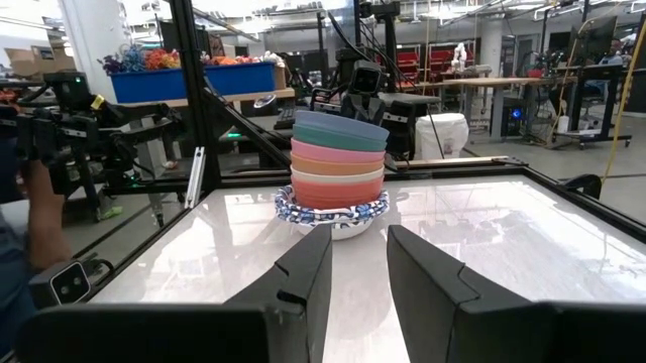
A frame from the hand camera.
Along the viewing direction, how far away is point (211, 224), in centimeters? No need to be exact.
Around 64 centimeters.
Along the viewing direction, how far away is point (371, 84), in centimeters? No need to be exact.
Around 58 centimeters.
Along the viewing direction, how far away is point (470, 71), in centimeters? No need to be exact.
Around 492 centimeters.
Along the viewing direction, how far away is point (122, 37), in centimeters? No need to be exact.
Around 367 centimeters.
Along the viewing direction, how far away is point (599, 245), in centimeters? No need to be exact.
Around 46 centimeters.
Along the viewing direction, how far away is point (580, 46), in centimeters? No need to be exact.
Around 428 centimeters.
